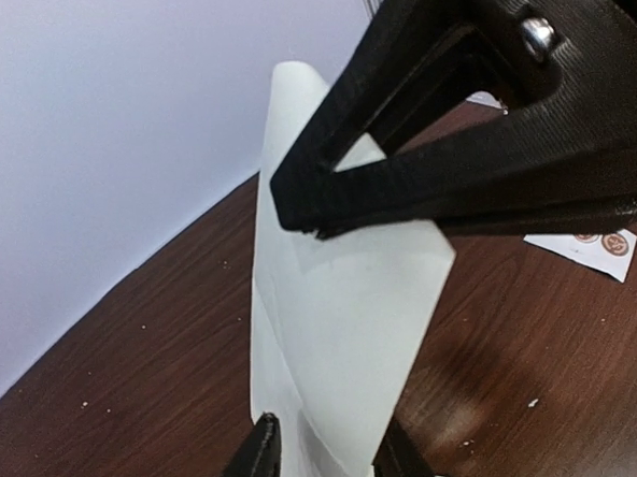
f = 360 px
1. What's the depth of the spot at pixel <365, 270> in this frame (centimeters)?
7cm
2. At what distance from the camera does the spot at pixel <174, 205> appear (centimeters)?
57cm
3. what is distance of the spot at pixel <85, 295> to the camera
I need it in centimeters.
52cm
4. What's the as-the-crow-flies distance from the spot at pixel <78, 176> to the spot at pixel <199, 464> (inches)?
17in
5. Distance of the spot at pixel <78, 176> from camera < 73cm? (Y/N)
Y
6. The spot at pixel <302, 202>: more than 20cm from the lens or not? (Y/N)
N
